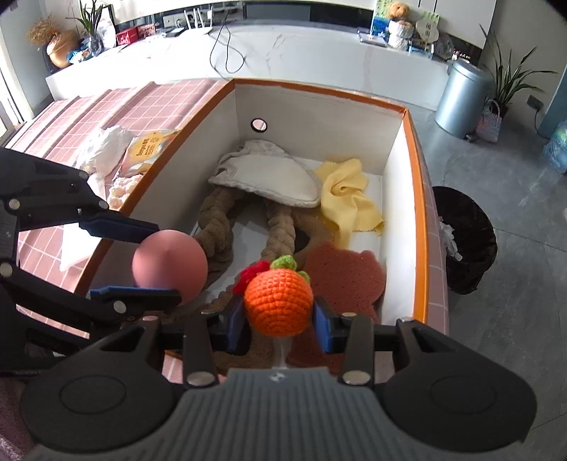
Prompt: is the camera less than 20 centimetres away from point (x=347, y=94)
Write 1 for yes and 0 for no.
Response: 0

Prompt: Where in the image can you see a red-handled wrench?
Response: I can't spot any red-handled wrench.

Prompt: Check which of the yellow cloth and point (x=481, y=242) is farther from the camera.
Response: point (x=481, y=242)

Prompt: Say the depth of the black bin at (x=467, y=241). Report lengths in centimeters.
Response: roughly 58.2 centimetres

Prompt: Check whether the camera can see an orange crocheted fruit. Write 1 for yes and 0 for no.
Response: 1

